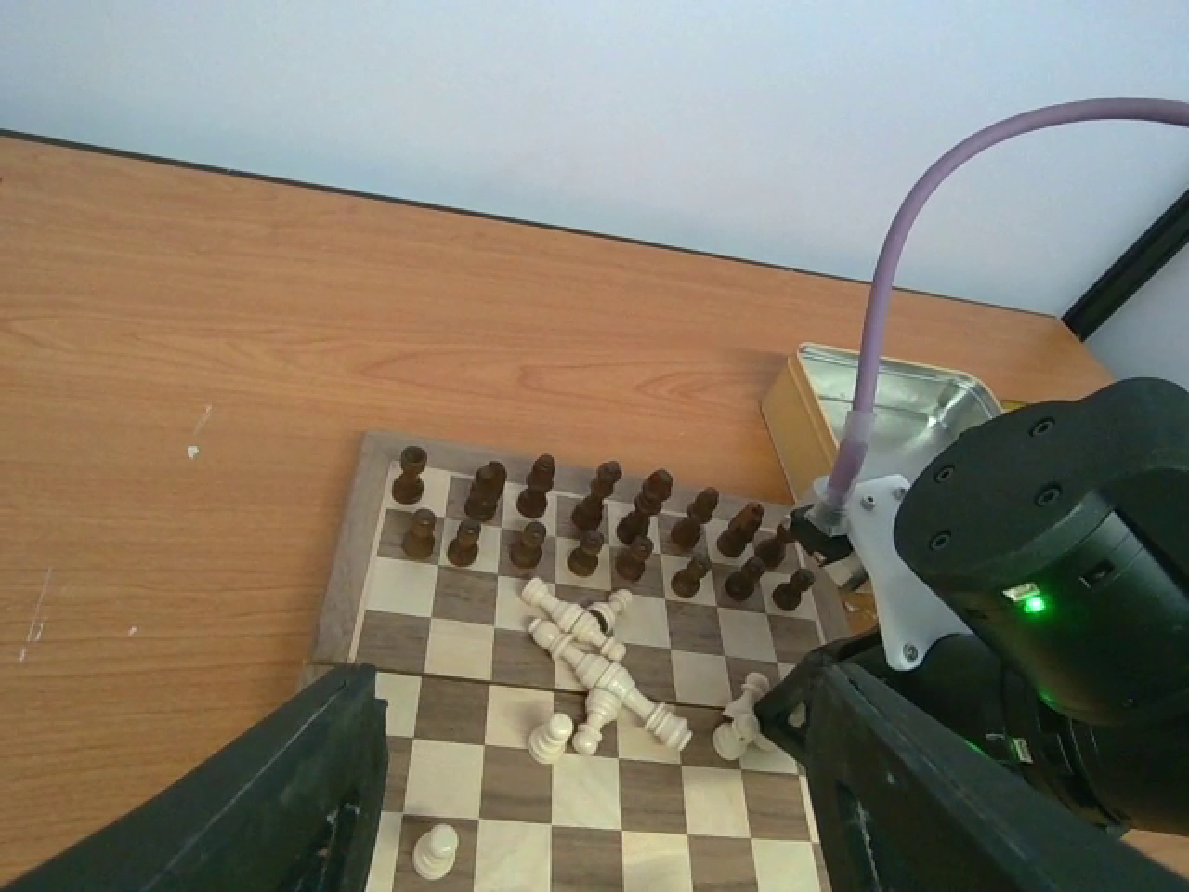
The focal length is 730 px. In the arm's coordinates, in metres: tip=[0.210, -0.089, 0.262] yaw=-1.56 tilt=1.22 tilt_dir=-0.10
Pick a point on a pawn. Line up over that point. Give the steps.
Pawn: at (740, 584)
Where the gripper would land: below the picture
Offset right in the picture ≈ 0.149 m
Offset up in the picture ≈ 0.185 m
Picture right, in the arm's axes = (cos(yaw), sin(yaw)) = (cos(-1.56), sin(-1.56)) = (0.011, -1.000)
Picture up, in the arm's axes = (-sin(yaw), cos(yaw)) = (1.000, 0.011)
Move = offset right × picture right + offset up × picture up = 0.149 × (0.011, -1.000) + 0.185 × (1.000, 0.011) = (0.187, -0.147) m
Goal = tip + move = (0.210, -0.089) + (0.187, -0.147) = (0.397, -0.236) m
Length of the move = √(0.187² + (-0.147)²) = 0.238 m
Lined up before the move (within 0.02 m)? 0.238 ≥ 0.02, so no
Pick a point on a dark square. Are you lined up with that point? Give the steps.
Dark square: at (651, 788)
Where the gripper would land: below the picture
Offset right in the picture ≈ 0.097 m
Offset up in the picture ≈ 0.075 m
Picture right, in the arm's axes = (cos(yaw), sin(yaw)) = (cos(-1.56), sin(-1.56)) = (0.011, -1.000)
Picture up, in the arm's axes = (-sin(yaw), cos(yaw)) = (1.000, 0.011)
Move = offset right × picture right + offset up × picture up = 0.097 × (0.011, -1.000) + 0.075 × (1.000, 0.011) = (0.076, -0.096) m
Goal = tip + move = (0.210, -0.089) + (0.076, -0.096) = (0.286, -0.185) m
Length of the move = √(0.076² + (-0.096)²) = 0.122 m
Lined up (within 0.02 m)? 0.122 ≥ 0.02, so no
